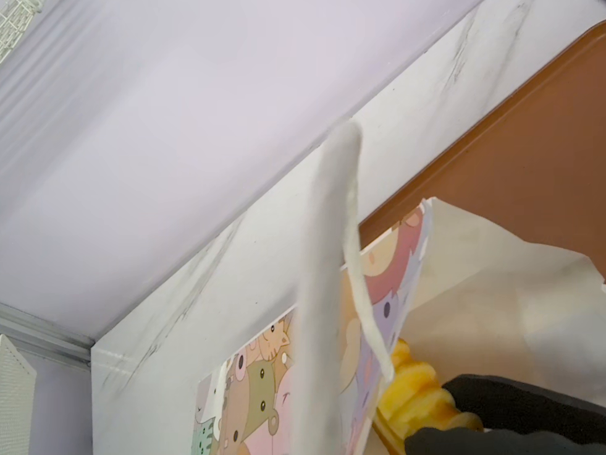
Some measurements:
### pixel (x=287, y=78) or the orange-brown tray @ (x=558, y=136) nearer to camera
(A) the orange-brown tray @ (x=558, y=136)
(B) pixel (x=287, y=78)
A

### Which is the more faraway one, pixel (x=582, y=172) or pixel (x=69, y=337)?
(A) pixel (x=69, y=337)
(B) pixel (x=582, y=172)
A

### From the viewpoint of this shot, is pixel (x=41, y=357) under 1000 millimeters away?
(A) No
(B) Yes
B

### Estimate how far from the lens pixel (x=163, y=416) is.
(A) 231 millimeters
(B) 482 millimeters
B

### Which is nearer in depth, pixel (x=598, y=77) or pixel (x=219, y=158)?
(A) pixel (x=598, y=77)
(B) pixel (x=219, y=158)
A

